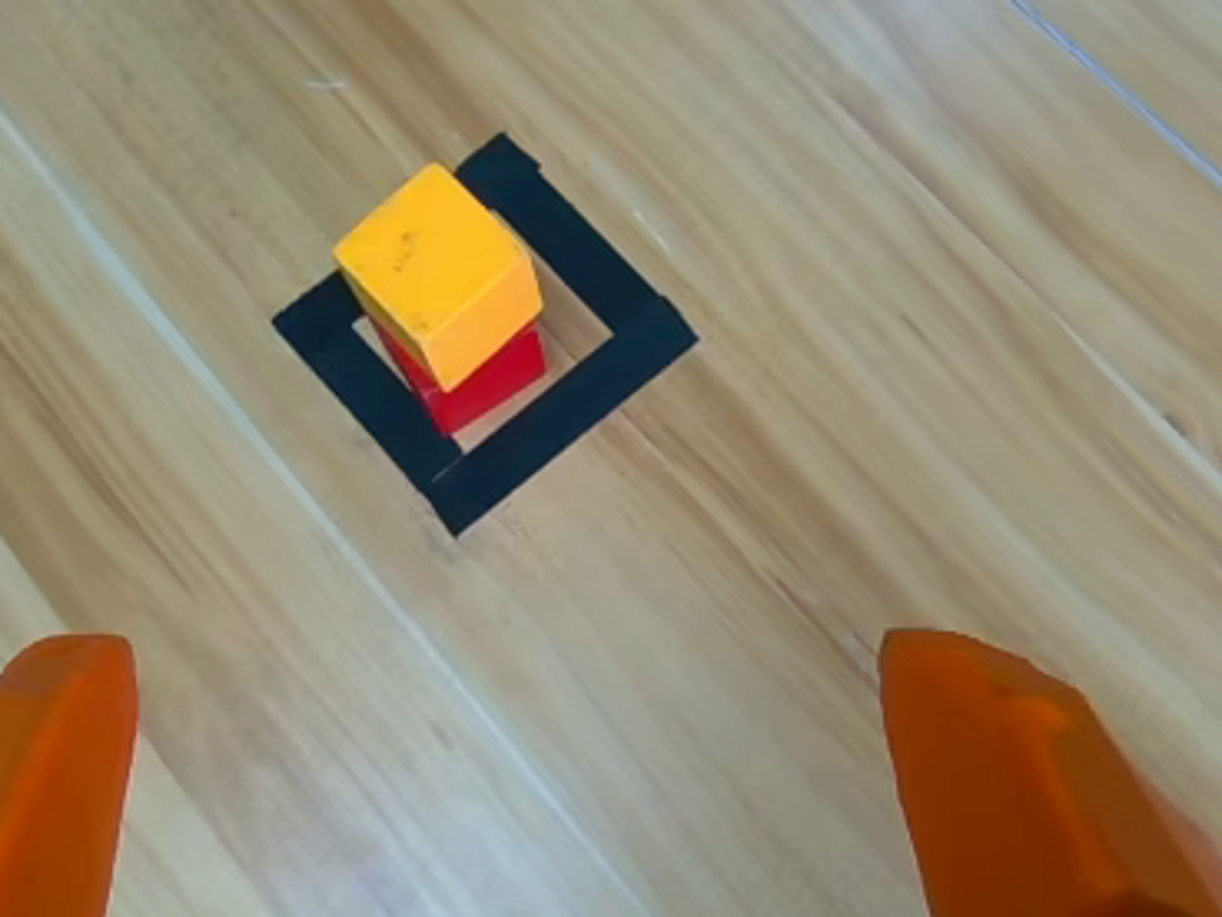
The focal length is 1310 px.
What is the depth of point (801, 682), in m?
0.40
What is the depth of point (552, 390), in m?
0.43
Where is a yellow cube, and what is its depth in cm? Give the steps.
Pixel: (439, 270)
Edge pixels: (378, 210), (507, 340)
Apparent span = sqrt((507 - 378)^2 + (340 - 210)^2) = 183 px
True span ≈ 5.1 cm
Distance = focal length * true span / apparent span = 1310 * 5.1 / 183 = 36.5 cm
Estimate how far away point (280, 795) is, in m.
0.42
